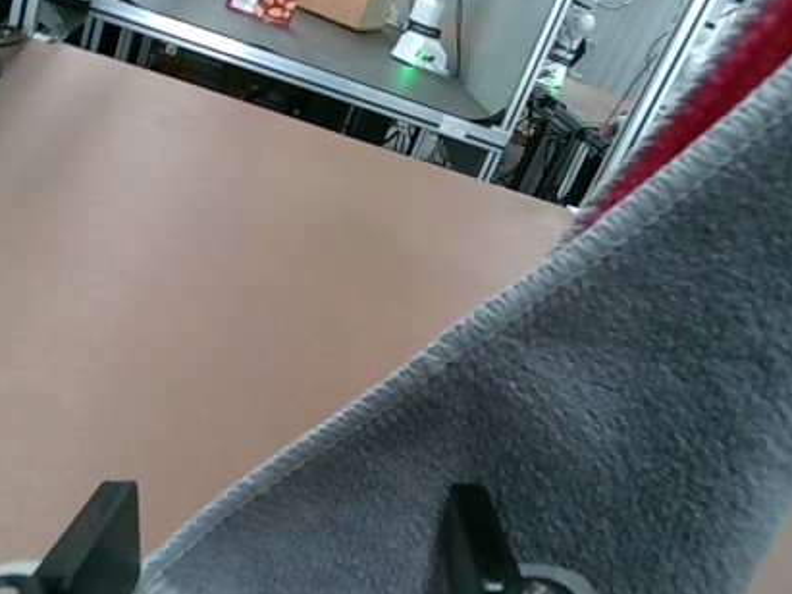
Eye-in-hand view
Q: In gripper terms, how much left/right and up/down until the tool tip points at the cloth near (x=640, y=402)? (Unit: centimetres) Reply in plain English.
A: The end effector points straight at the cloth near (x=640, y=402) after shifting 6.7 centimeters to the right and 3.2 centimeters up.
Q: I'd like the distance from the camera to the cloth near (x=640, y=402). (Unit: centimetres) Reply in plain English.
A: As far as I can tell, the cloth near (x=640, y=402) is 14.1 centimeters from the camera.
